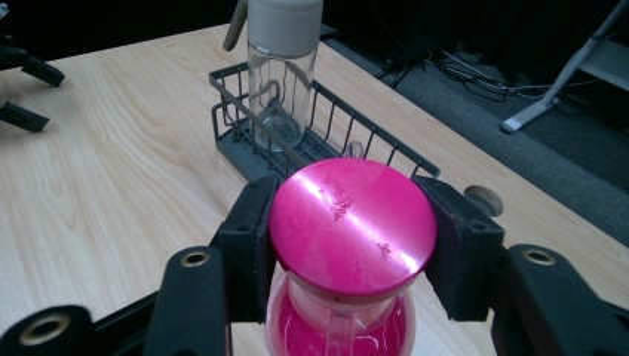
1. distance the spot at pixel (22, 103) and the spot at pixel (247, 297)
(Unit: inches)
Close to 20.2 in.
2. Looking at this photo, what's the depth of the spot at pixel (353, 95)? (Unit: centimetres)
The spot at pixel (353, 95) sits about 51.4 cm away.
